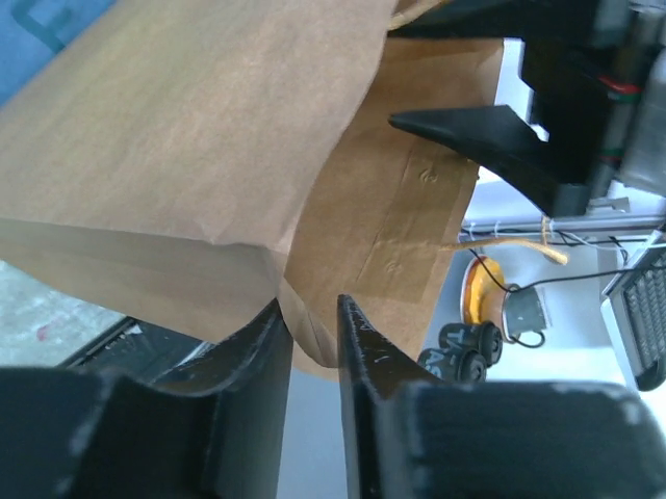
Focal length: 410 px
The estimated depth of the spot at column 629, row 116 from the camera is 16.2 centimeters.
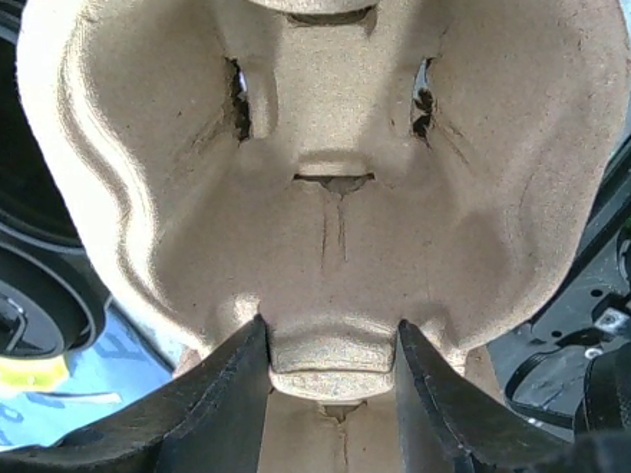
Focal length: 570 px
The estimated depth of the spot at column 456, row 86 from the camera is 12.7 centimeters.
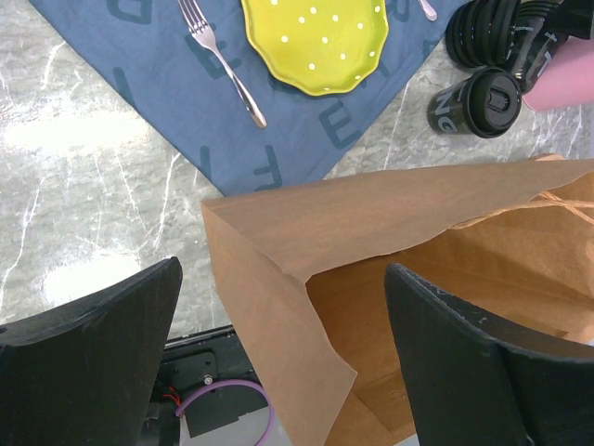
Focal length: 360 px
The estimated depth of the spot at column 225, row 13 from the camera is 42.1 centimeters.
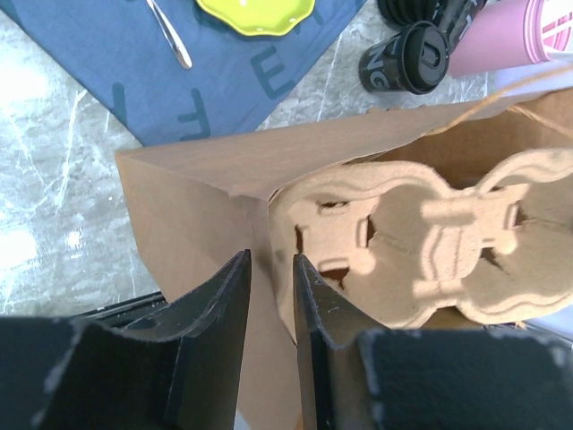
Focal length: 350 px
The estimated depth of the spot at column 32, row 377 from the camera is 3.0 centimeters.
